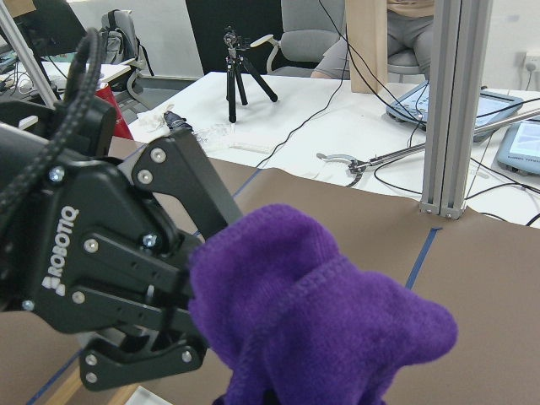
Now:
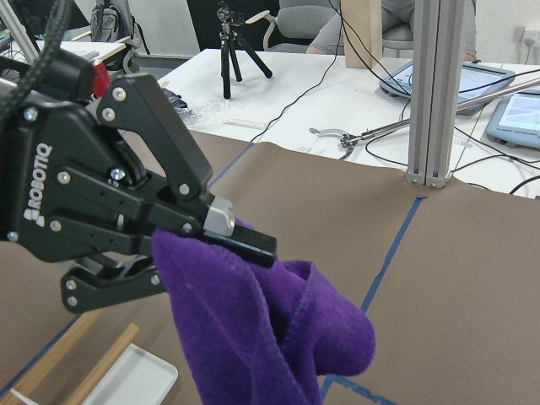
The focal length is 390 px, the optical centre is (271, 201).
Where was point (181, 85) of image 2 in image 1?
[187, 108]
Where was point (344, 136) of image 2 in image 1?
[352, 162]
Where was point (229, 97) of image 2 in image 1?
[234, 121]
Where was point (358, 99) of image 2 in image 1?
[364, 124]
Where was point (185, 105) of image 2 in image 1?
[190, 129]
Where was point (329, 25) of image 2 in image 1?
[334, 50]
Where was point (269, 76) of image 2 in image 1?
[274, 100]
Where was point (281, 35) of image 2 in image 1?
[284, 58]
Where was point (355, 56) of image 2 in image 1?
[361, 81]
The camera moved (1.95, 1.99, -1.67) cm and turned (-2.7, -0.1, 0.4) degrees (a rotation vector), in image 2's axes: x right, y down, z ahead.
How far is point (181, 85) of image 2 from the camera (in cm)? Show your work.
Match in image 1: (187, 108)
Lens distortion: small
Corrected for the turn = (187, 108) rotated by (2.7, 0.1, -0.4) degrees = (186, 89)
Disparity in x = 186 − 181 = 5 px, too small to triangulate
Depth by eye ≈ 149.6 cm
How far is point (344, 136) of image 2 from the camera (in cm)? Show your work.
Match in image 1: (352, 162)
Lens distortion: small
Corrected for the turn = (352, 162) rotated by (2.7, 0.1, -0.4) degrees = (353, 143)
Disparity in x = 353 − 344 = 9 px, too small to triangulate
Depth by eye ≈ 101.5 cm
